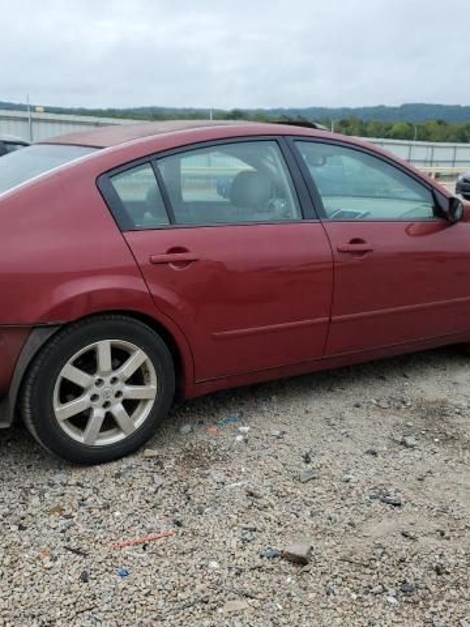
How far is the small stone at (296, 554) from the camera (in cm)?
261.3
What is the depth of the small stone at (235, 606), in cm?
235.4
